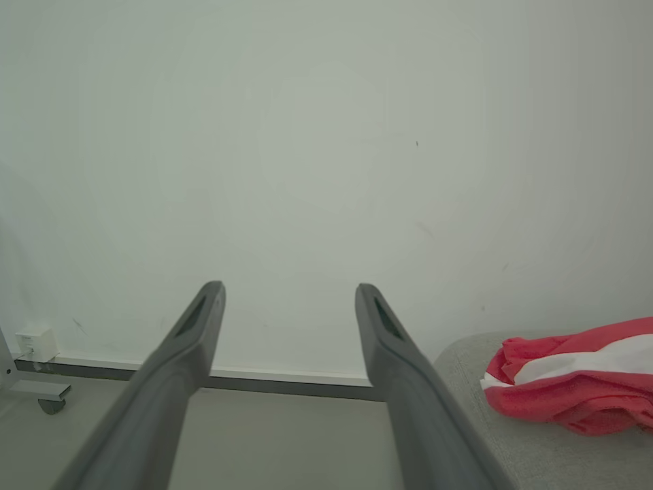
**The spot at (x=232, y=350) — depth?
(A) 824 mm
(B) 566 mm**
(A)

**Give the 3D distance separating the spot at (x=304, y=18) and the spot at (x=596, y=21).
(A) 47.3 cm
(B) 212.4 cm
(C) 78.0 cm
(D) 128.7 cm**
(A)

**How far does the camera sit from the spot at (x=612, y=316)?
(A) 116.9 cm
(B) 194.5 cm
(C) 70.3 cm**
(C)

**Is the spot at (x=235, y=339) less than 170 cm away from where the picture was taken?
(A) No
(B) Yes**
(B)

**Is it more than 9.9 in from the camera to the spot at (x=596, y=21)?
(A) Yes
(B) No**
(A)

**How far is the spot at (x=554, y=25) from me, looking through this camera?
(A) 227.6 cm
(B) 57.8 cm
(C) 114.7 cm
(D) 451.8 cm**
(B)

